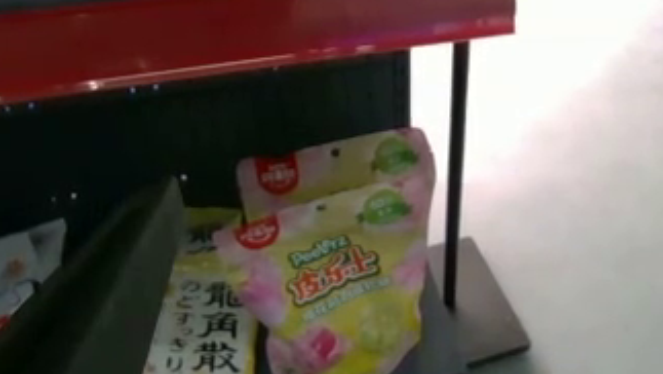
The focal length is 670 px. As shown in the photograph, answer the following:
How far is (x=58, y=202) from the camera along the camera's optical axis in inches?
33.19

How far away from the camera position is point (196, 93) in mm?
795

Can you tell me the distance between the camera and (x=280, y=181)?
601 mm

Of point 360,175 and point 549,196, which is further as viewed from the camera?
point 549,196

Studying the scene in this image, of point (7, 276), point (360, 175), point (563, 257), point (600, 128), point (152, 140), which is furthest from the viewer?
point (600, 128)

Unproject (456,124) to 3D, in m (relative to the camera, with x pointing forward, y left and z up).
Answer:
(1.067, -0.202, 0.099)

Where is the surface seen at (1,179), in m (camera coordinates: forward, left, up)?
(0.815, 0.383, 0.007)

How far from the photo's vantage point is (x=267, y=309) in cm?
58.6

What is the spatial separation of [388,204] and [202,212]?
0.345 metres

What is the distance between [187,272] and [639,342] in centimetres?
101.4

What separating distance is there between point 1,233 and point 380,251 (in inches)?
20.47

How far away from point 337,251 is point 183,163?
32.9cm

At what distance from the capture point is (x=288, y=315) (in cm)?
59.0

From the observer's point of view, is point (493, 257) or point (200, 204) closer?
point (200, 204)

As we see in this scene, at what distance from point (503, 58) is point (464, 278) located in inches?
37.11

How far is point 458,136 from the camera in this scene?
108.2 centimetres

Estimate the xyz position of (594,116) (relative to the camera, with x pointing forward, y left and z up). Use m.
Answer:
(1.864, -0.749, 0.201)

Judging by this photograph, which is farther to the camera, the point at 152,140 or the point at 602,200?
the point at 602,200

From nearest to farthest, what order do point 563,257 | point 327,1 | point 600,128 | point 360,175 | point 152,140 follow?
point 327,1, point 360,175, point 152,140, point 563,257, point 600,128

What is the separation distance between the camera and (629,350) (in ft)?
4.317

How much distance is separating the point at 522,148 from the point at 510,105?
19.8 cm

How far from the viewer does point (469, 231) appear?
5.206 feet

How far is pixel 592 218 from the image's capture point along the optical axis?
1.585 meters
